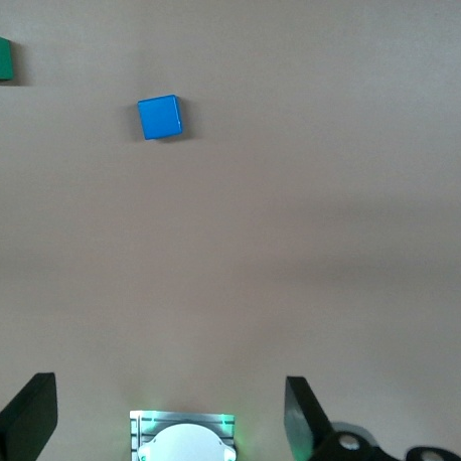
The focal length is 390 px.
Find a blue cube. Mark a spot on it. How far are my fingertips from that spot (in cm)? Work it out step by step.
Where the fingertips would meet: at (175, 385), depth ≈ 16.4 cm
Blue cube: at (161, 121), depth ≈ 50.9 cm
Ahead = object depth − fingertip depth = 50.9 − 16.4 = 34.5 cm
Right of the fingertips ≈ -4.1 cm
Down from the fingertips ≈ -21.9 cm
Distance = √(ahead² + right² + down²) = √(34.5² + (-4.1)² + (-21.9)²) = 41.1 cm
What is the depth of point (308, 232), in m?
0.606
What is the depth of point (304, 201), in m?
0.590
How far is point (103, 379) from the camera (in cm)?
70.0
